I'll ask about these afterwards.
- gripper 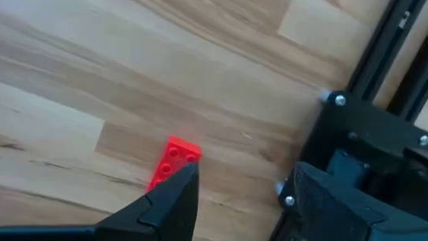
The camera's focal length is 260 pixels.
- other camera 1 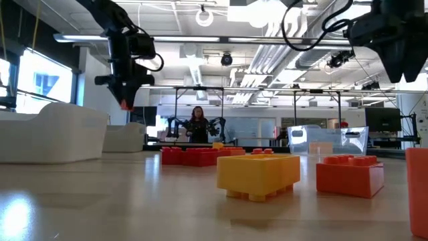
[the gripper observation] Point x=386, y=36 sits 9.4 inches from the camera.
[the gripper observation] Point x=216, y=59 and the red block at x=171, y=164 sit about 4.2 inches from each other.
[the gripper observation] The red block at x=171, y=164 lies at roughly 9.7 inches from the camera.
